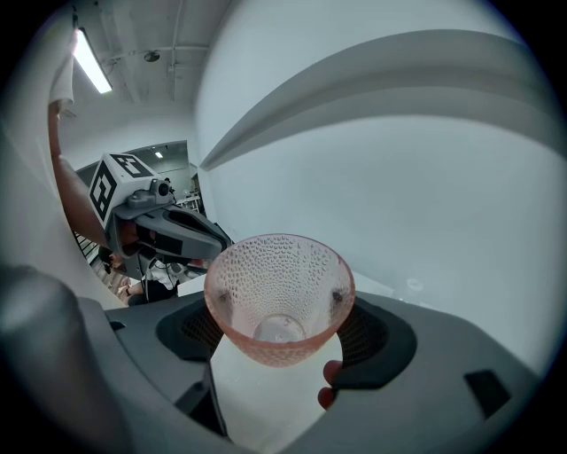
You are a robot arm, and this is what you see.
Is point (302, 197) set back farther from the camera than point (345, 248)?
Yes.
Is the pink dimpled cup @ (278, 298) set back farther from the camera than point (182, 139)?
No.
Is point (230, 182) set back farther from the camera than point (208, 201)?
No.
